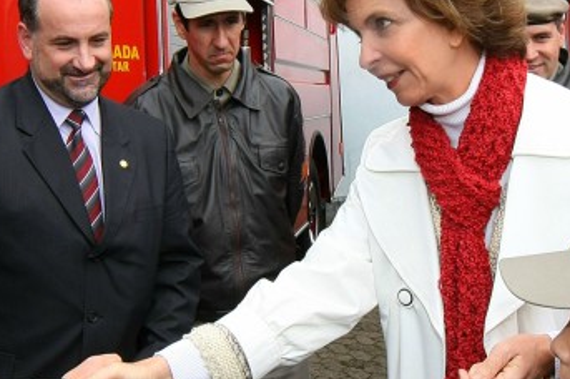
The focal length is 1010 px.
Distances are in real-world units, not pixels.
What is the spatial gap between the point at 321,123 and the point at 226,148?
20.5ft

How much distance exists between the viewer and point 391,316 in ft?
7.75

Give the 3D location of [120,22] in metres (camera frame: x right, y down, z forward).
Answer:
(-0.71, -0.72, 4.26)

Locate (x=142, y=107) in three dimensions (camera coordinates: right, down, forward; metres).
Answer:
(-0.51, -0.29, 3.59)

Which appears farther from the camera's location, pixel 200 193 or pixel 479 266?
pixel 200 193

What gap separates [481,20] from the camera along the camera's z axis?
2.21 meters

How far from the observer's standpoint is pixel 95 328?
2601 millimetres

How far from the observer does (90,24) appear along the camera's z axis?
265 cm

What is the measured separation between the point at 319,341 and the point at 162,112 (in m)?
1.38

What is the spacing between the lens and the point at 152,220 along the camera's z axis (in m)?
2.74

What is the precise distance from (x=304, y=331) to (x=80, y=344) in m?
0.59

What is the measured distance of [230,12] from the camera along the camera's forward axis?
3669 mm

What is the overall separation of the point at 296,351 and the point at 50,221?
27.3 inches

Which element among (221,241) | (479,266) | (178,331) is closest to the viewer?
(479,266)

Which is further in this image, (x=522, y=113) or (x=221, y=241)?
(x=221, y=241)

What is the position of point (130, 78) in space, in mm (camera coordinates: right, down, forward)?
(-672, -480, 4331)

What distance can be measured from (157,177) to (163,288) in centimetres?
32

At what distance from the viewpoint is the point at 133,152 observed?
2.76 m

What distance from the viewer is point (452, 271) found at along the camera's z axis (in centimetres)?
221

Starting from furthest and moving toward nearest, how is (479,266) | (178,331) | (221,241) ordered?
(221,241)
(178,331)
(479,266)

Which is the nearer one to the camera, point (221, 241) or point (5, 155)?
point (5, 155)

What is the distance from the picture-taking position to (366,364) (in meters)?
6.67

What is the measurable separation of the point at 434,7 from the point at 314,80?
7537mm
